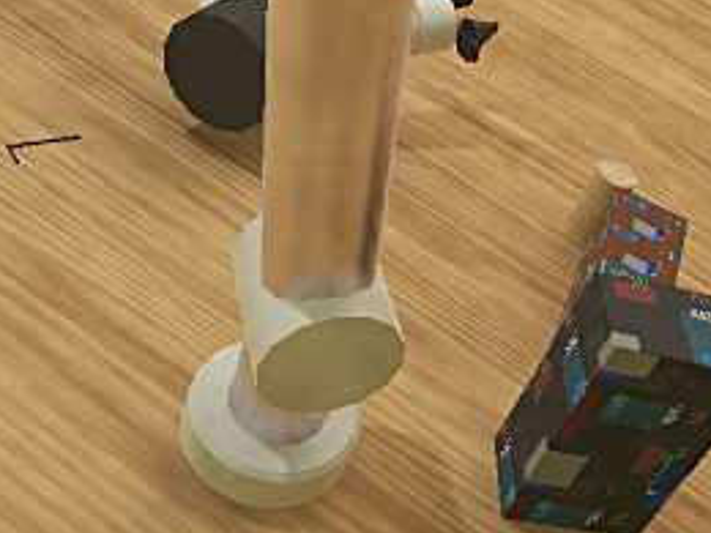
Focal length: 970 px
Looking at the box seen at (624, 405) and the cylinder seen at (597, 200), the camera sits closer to the box.
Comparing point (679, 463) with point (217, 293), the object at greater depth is point (217, 293).
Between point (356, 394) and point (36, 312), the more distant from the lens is point (36, 312).
